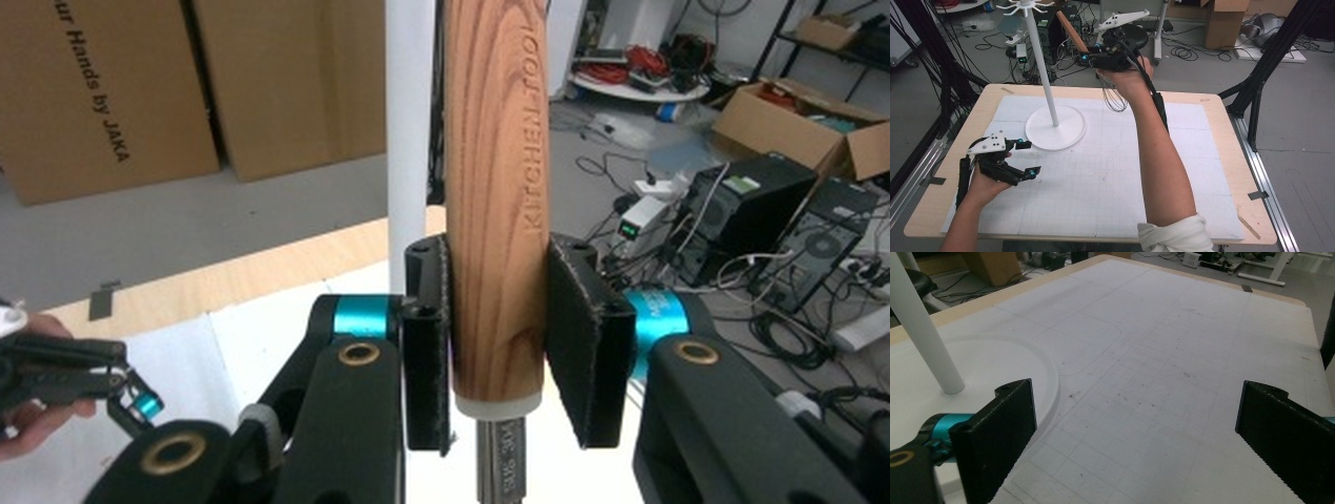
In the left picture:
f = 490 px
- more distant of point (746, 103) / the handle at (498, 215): Point (746, 103)
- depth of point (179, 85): 1.61 metres
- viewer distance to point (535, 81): 0.10 metres
